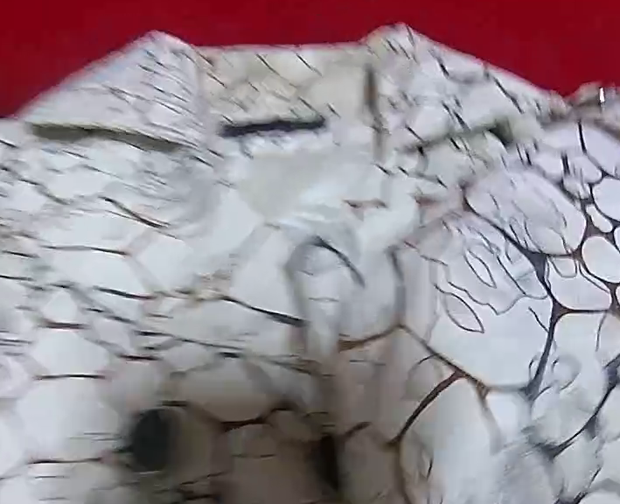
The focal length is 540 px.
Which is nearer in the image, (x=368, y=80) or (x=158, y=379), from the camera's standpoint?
(x=158, y=379)

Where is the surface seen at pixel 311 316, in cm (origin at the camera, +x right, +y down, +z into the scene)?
(0.1, 2.1, 17.6)

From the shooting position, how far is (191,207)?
211 millimetres

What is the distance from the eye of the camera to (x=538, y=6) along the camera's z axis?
0.372m

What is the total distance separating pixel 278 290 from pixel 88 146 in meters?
0.116

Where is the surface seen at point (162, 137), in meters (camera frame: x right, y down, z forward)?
(-0.065, -0.054, 0.235)

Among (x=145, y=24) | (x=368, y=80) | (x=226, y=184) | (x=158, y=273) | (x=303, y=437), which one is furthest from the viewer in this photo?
(x=145, y=24)

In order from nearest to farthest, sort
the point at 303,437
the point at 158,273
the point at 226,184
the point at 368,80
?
the point at 303,437, the point at 158,273, the point at 226,184, the point at 368,80

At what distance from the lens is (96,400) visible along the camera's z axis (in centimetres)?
14.9

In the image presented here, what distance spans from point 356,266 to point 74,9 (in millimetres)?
299

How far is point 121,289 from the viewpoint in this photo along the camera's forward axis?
0.180 meters

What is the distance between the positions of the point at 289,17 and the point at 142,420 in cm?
30.8

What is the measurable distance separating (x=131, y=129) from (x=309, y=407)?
15.4cm

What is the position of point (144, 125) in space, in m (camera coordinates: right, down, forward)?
(-0.074, -0.061, 0.238)

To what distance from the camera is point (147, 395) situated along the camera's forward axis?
15.4cm

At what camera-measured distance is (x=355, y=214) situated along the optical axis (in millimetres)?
207

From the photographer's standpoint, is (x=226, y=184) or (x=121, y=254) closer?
(x=121, y=254)

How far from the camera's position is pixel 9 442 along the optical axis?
134 millimetres

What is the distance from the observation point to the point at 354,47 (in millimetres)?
329

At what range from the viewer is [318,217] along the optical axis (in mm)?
206

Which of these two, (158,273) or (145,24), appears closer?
(158,273)

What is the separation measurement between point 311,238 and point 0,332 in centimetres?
11.6

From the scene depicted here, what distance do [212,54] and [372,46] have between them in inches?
3.94
